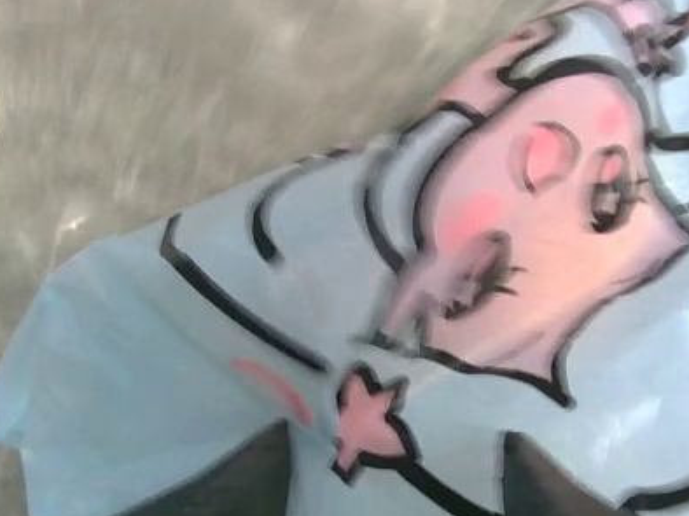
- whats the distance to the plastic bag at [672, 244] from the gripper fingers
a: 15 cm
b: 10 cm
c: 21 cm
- b
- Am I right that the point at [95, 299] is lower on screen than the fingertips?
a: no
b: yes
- a
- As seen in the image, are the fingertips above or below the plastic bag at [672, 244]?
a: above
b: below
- b
